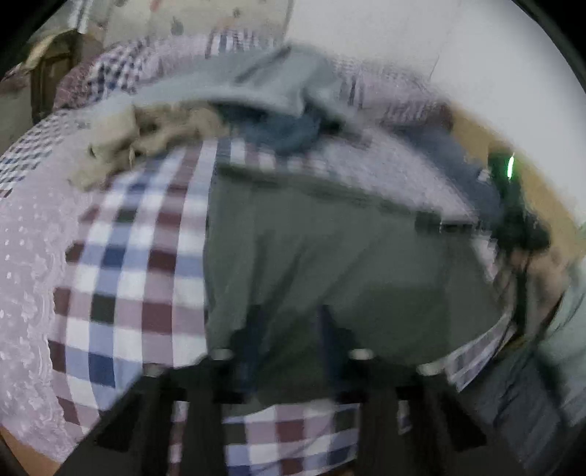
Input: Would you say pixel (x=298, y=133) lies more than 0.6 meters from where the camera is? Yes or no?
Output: No.
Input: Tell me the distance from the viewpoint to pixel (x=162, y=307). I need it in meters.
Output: Depth: 0.142 meters.
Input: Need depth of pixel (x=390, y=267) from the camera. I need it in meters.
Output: Somewhere near 0.223 meters.
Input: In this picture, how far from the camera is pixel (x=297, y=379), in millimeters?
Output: I'd say 145 millimeters.
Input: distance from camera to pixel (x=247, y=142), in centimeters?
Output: That's 37.0 centimeters.
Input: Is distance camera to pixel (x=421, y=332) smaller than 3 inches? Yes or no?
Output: No.
